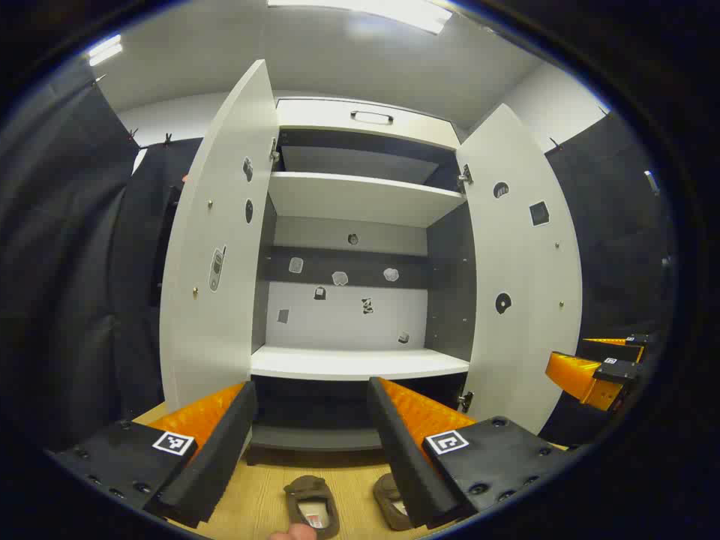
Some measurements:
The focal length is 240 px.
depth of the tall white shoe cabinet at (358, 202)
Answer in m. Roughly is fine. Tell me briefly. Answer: The range from the camera to the tall white shoe cabinet at (358, 202) is 0.65 meters.
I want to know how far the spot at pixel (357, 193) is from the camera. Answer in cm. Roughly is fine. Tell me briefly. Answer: From where the picture was taken, the spot at pixel (357, 193) is about 59 centimeters away.
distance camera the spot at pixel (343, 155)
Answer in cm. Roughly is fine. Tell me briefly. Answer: The spot at pixel (343, 155) is at a depth of 69 centimeters.
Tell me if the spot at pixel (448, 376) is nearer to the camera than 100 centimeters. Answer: Yes
